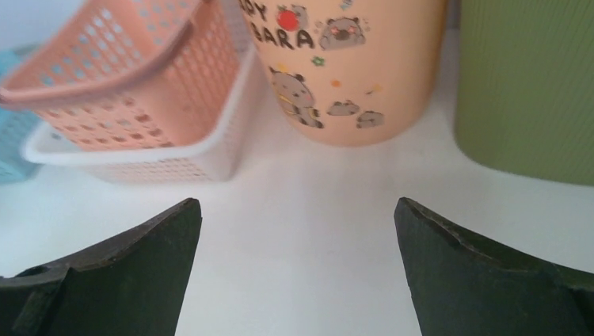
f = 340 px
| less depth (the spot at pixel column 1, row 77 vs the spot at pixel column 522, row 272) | the spot at pixel column 522, row 272 |
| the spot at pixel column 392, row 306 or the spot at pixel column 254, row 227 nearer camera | the spot at pixel column 392, row 306 |
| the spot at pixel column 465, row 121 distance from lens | 363 millimeters |
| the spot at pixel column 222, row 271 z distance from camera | 363 millimeters |
